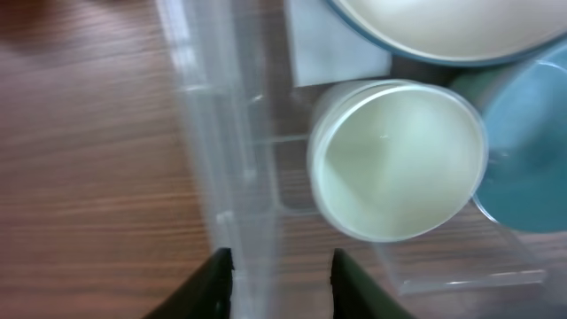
the light blue bowl at (518, 122) position wrt fingertips (cm; positive means right and down and forward): [18.4, -0.1, 14.2]
